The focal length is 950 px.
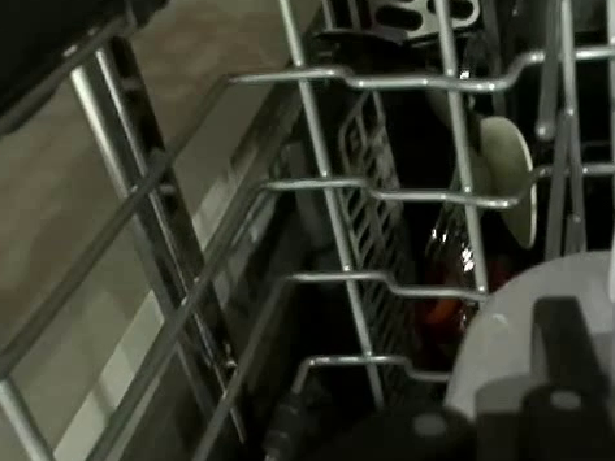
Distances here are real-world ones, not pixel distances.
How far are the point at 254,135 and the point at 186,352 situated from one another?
0.239 m

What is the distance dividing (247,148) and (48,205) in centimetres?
10.7

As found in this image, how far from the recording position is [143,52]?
26.87 inches

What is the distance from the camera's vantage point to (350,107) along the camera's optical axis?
0.484 metres

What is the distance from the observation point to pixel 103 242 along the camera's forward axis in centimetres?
24.9

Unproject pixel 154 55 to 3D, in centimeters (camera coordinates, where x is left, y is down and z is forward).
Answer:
(10.1, -11.9, 67.8)

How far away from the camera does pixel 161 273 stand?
0.308 m

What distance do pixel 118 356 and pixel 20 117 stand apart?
0.202 metres

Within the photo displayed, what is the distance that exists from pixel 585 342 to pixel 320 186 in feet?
0.648

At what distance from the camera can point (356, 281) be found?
0.359 metres

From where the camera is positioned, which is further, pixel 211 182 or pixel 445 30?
pixel 211 182

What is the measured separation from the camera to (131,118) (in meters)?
0.289

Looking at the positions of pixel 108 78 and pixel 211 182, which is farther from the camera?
pixel 211 182

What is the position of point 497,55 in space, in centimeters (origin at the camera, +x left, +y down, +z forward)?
(-10.3, -9.5, 51.0)

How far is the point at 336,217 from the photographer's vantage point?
13.64 inches

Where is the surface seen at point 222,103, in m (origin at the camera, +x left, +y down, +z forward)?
(0.048, -0.074, 0.578)

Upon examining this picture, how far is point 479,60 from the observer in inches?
19.55

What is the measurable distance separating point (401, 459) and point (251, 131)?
439mm

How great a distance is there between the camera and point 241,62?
0.631 meters
